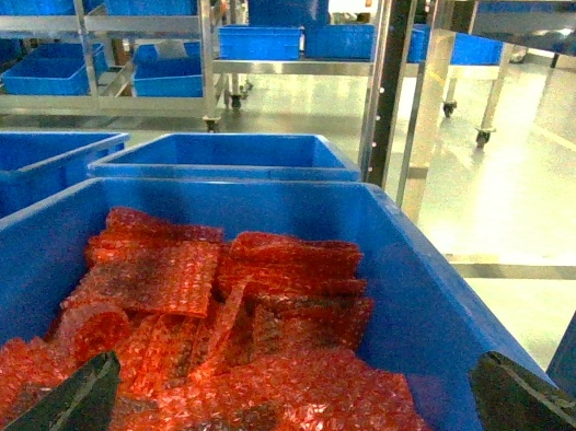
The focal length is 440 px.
<question>Are my fingertips within 50 centimetres of the big blue bin seen at (8, 272)? (Y/N)</question>
<answer>Y.</answer>
